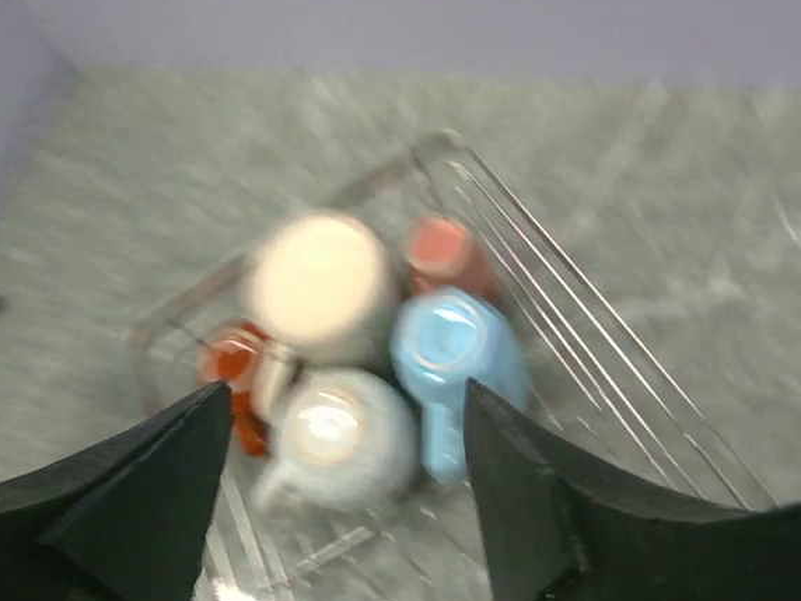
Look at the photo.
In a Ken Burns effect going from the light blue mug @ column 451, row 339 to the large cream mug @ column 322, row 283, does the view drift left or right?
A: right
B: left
B

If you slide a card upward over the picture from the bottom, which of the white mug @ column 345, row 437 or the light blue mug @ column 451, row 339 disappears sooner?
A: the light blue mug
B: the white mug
B

